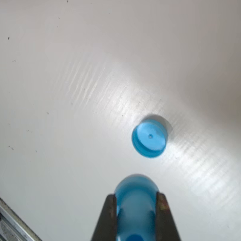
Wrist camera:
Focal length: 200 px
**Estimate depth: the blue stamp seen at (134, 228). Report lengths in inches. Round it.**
3 inches

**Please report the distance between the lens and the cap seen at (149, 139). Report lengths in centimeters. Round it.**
15 centimeters

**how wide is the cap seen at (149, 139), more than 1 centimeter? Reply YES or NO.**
YES

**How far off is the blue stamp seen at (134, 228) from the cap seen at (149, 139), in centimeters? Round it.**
7 centimeters

